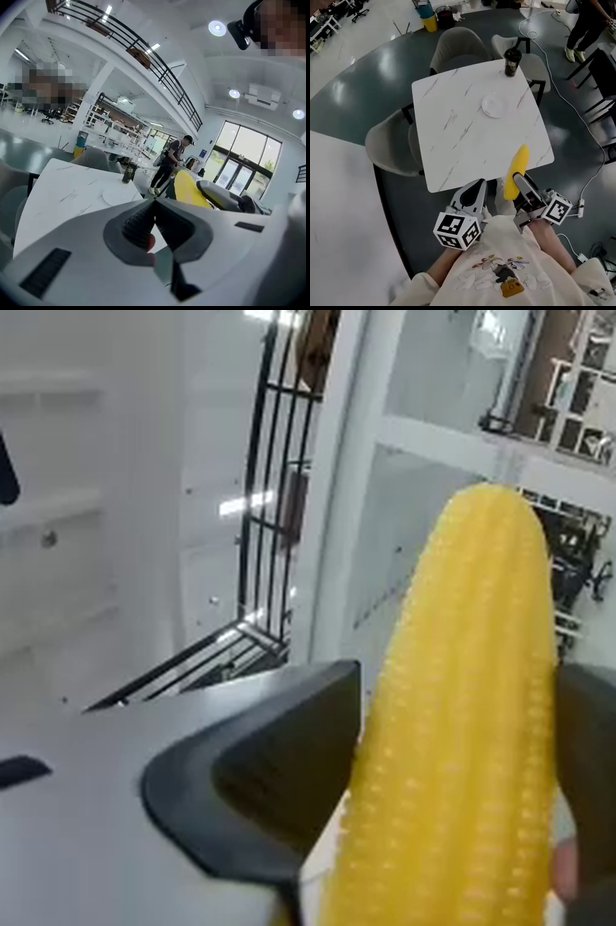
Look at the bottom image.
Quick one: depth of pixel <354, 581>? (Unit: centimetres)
about 342.2 centimetres
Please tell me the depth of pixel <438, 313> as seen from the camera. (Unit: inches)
about 105.1 inches
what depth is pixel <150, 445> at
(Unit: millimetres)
about 4419 millimetres
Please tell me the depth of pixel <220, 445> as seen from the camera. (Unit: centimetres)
about 518.4 centimetres
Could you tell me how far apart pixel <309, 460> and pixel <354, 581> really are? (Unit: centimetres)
about 115.6 centimetres
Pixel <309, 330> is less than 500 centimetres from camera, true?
yes
